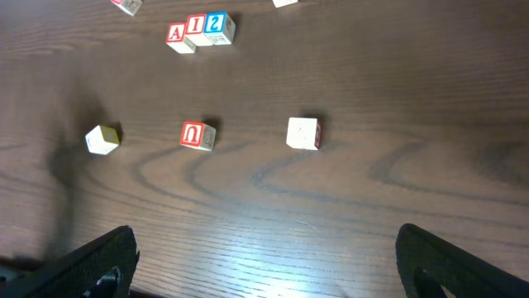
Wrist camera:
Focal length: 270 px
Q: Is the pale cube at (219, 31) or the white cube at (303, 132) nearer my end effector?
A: the white cube
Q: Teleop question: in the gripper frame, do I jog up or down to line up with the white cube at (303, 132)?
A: down
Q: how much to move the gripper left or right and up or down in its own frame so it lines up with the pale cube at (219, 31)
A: 5.7 cm left, 6.4 cm up
